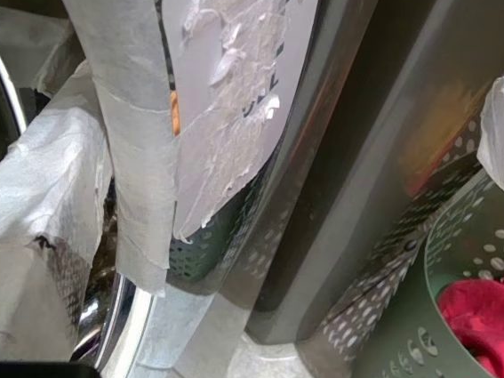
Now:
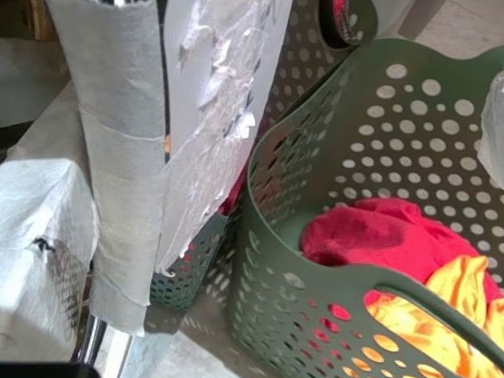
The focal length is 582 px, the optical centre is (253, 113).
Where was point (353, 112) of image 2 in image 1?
out of view
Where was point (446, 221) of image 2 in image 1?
out of view
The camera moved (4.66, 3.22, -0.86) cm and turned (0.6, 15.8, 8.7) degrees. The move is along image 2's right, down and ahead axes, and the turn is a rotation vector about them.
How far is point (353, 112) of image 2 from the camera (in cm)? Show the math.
Same point in image 1: out of view, so can't triangulate
Depth ≈ 61.1 cm
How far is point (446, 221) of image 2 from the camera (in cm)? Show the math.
Same point in image 1: out of view, so can't triangulate
Depth ≈ 61.8 cm
